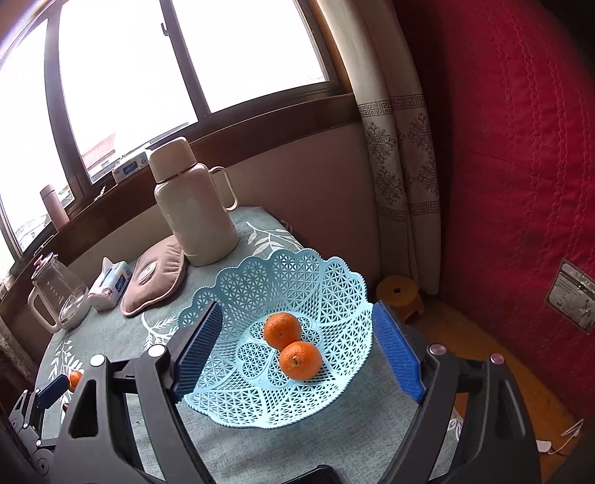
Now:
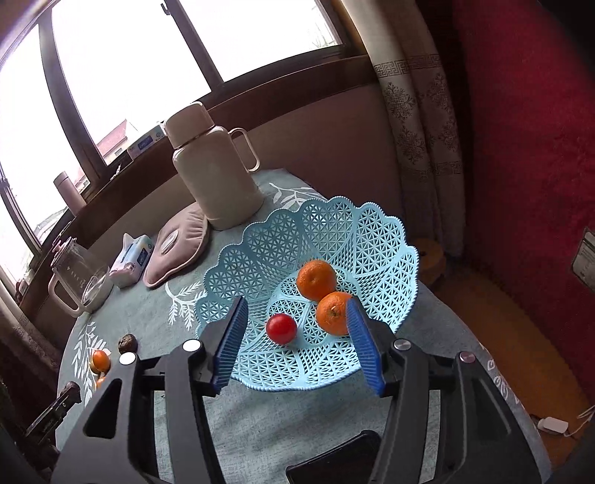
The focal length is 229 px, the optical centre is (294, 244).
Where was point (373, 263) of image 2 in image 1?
[336, 313]
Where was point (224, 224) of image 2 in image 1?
[200, 261]
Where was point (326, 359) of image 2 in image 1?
[288, 401]
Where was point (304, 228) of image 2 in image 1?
[274, 276]
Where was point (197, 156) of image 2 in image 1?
[178, 192]
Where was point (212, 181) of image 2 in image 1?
[191, 218]
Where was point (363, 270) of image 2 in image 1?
[327, 320]
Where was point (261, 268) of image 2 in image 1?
[232, 311]
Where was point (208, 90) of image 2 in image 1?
[195, 120]
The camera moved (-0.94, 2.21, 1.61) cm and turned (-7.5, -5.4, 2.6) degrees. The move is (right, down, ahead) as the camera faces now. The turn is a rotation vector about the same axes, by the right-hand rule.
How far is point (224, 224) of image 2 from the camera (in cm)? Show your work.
Match in image 1: (200, 261)
Lens distortion: too large to triangulate
Depth ≈ 42.4 cm
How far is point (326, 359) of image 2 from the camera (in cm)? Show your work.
Match in image 1: (288, 401)
Lens distortion: too large to triangulate
Depth ≈ 17.3 cm
